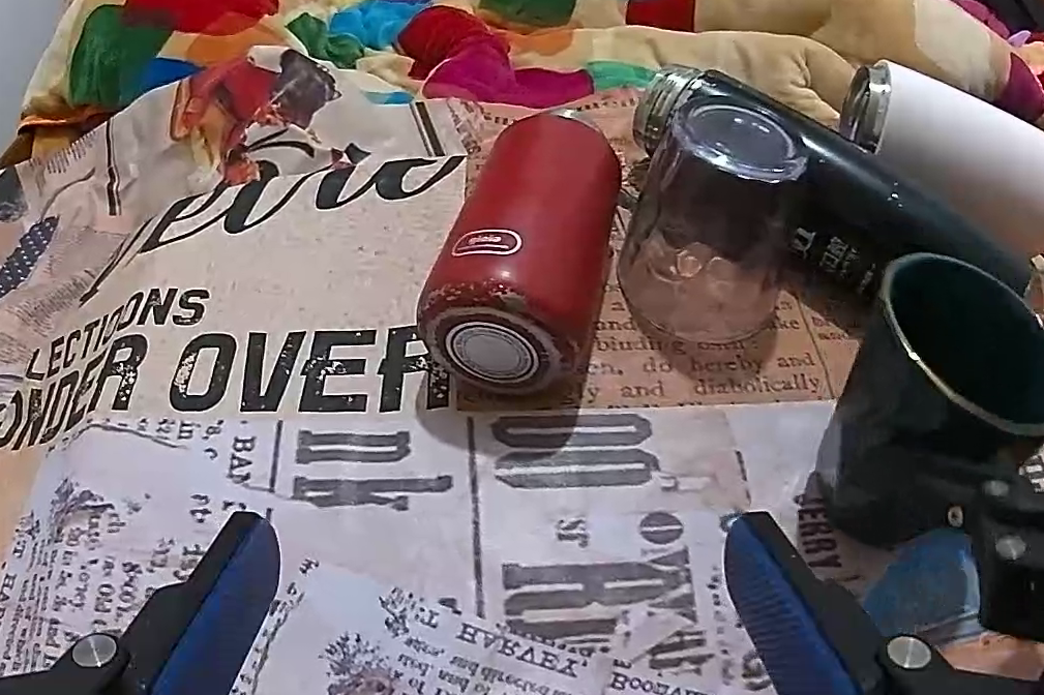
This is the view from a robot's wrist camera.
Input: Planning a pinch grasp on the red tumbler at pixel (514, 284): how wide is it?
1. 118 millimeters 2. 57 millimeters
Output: 2. 57 millimeters
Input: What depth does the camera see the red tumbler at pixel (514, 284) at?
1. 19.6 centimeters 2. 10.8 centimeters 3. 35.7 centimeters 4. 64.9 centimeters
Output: 1. 19.6 centimeters
